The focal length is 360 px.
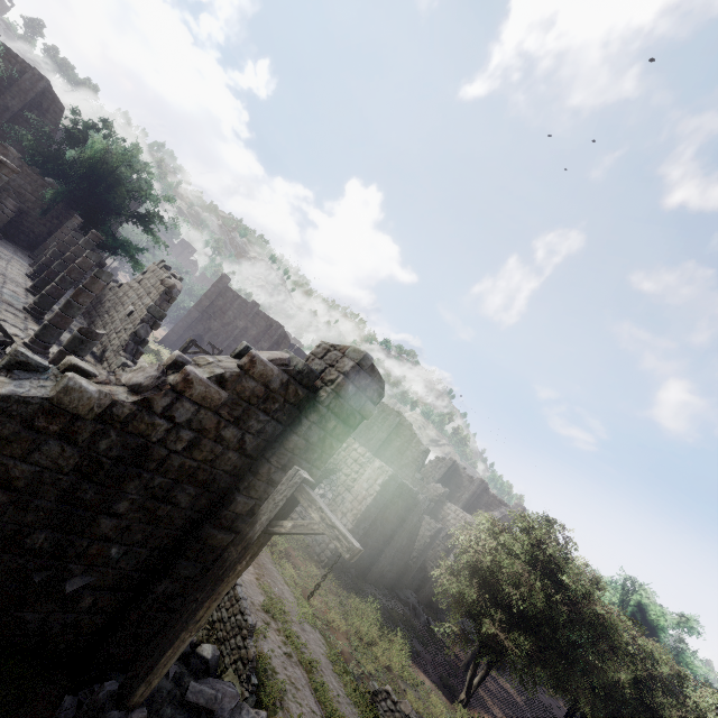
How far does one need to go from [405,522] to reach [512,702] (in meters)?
16.1

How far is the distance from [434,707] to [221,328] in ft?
142

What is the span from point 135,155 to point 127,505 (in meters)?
33.1

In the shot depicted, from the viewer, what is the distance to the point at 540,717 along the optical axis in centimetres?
2728

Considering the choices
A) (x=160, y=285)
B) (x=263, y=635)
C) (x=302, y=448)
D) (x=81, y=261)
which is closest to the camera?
(x=302, y=448)

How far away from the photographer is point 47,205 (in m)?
24.4

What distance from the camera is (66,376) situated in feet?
14.6

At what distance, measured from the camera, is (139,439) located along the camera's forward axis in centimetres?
527

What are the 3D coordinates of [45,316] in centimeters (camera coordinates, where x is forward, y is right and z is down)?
(1473, -1286, -173)

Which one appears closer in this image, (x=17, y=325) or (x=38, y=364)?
(x=38, y=364)

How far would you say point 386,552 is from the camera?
2158 cm

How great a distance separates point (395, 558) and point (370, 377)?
20.5 metres

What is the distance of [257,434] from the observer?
6594 millimetres

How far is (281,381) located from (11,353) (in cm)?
358

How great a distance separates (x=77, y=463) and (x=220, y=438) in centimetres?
192

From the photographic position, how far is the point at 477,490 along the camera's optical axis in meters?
44.2

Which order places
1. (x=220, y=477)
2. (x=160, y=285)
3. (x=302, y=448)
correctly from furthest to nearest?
(x=160, y=285), (x=302, y=448), (x=220, y=477)

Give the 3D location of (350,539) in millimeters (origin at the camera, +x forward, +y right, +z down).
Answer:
(4367, -102, 2190)

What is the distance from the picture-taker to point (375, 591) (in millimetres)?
21172

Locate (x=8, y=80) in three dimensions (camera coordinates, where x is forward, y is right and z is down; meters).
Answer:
(30.75, -30.03, -23.88)

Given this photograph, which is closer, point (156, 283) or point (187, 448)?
point (187, 448)

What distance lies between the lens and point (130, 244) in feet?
95.4
